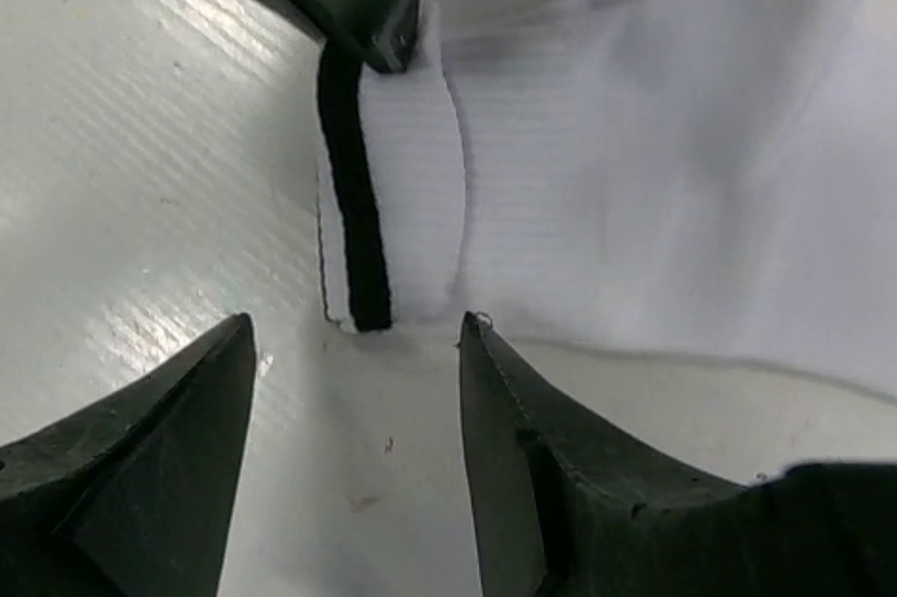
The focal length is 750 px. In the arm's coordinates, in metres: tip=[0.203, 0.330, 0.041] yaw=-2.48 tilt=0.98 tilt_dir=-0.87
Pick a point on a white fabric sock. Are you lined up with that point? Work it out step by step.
White fabric sock: at (672, 163)
Where the gripper would land if it went straight down: (366, 336)
Gap right in the picture ≈ 0.074 m
Gap up in the picture ≈ 0.041 m
Picture right, in the arm's axes = (cos(yaw), sin(yaw)) = (cos(-2.48), sin(-2.48)) = (-0.789, -0.614)
Picture up, in the arm's axes = (-sin(yaw), cos(yaw)) = (0.614, -0.789)
Move = gap right · picture right + gap up · picture up = 0.074 · (-0.789, -0.614) + 0.041 · (0.614, -0.789) = (-0.033, -0.078) m
Target = tip + move = (0.203, 0.330) + (-0.033, -0.078) = (0.170, 0.252) m
Distance to move = √((-0.033)² + (-0.078)²) = 0.085 m
Lined up (within 0.02 m)? 0.085 ≥ 0.02, so no
